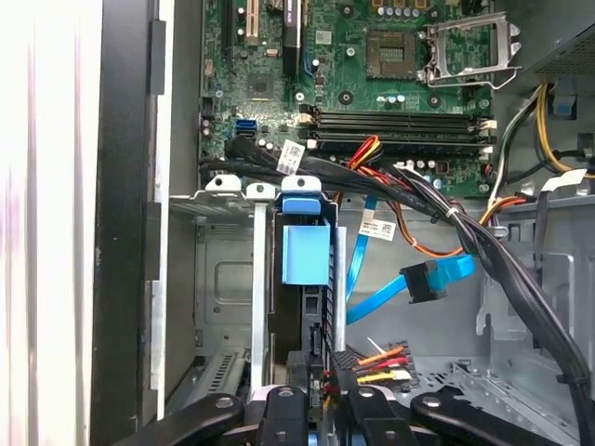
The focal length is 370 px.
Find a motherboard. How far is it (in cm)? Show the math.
Pixel: (321, 74)
Opposite edges: (202, 98), (490, 98)
Span in the image = 490 - 202 = 288 px
Physical span ~ 23.9 cm
Distance = focal length * physical span / span in the image = 370 * 23.9 / 288 = 30.7 cm
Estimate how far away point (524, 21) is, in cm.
27.8
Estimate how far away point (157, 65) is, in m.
0.149
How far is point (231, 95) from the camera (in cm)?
30.1
